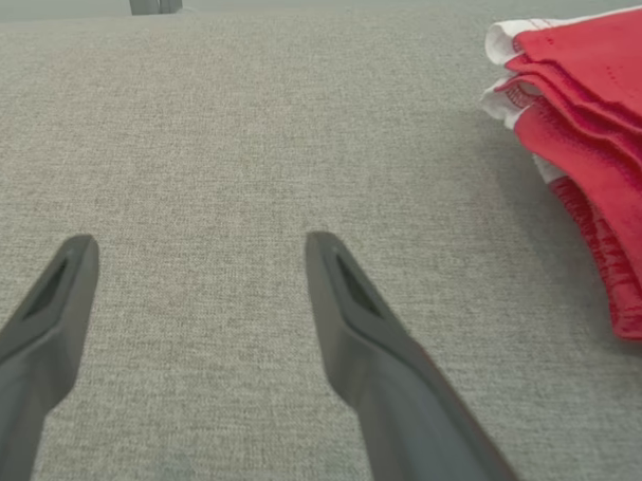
Estimate how far from the lens point <146, 258> is. (in centimetres) Roughly is fine. Reply in plain English. Answer: From the lens, point <146, 258> is about 20 centimeters away.
Estimate how far from the lens point <622, 447> is. (in centimetres) Roughly is fine. Reply in plain English. Answer: From the lens, point <622, 447> is about 18 centimeters away.
Estimate how far from the lens point <483, 277> is. (in centimetres) Roughly is fine. Reply in plain English. Answer: From the lens, point <483, 277> is about 21 centimeters away.
Estimate how far from the lens point <589, 343> is. (in centimetres) Roughly is fine. Reply in plain English. Answer: From the lens, point <589, 343> is about 20 centimeters away.
